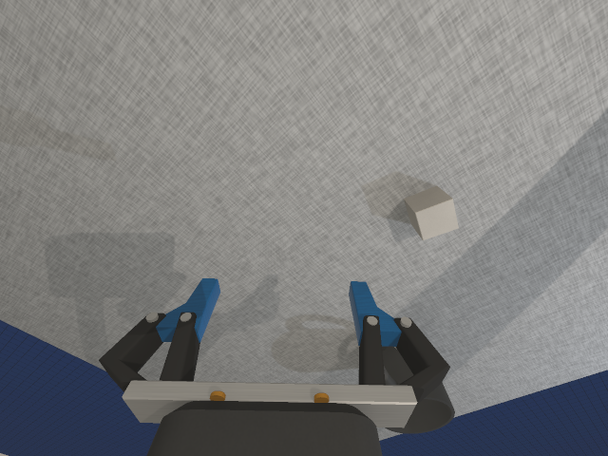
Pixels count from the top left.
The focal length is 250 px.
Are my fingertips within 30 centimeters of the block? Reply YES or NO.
YES
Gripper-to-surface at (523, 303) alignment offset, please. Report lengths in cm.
right by 26.0 centimeters; down by 12.1 centimeters
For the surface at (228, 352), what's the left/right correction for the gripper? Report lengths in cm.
left by 9.4 centimeters
